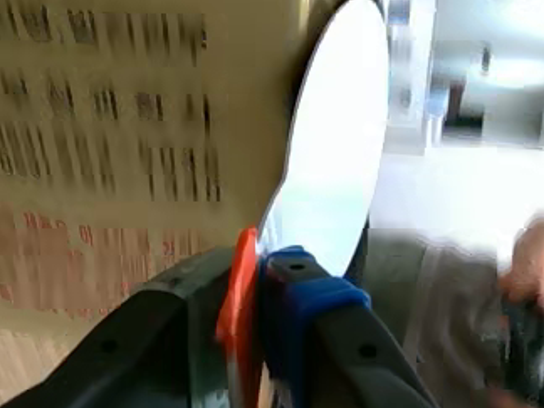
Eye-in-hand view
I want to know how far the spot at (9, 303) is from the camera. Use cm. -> 19.5
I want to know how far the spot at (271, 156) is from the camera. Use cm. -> 14.0
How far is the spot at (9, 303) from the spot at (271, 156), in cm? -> 10.2
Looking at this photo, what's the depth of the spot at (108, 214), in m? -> 0.163
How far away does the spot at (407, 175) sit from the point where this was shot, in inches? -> 89.2
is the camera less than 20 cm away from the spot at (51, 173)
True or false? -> true
